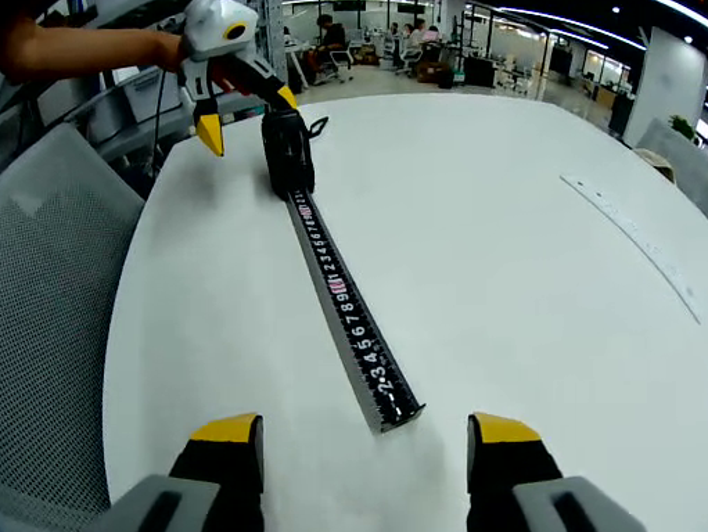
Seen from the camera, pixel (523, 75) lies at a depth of 4.01 m.
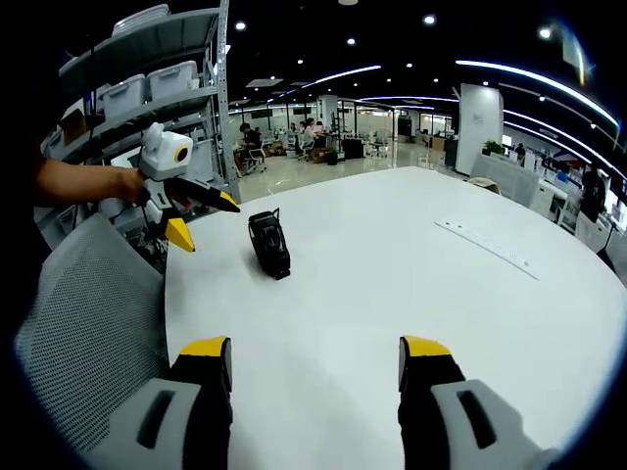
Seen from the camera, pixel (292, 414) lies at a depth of 0.14 m.
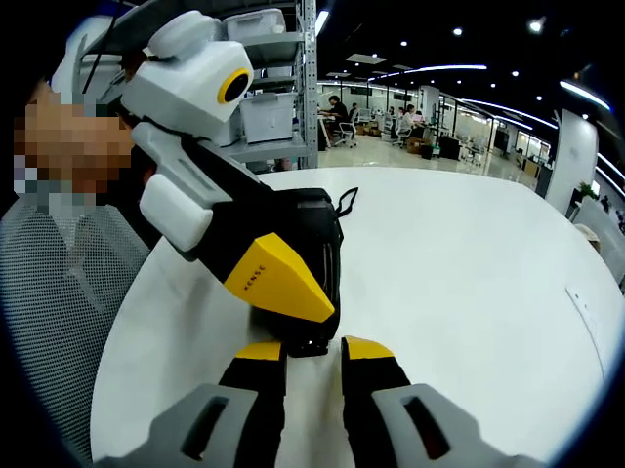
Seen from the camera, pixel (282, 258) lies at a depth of 0.08 m.
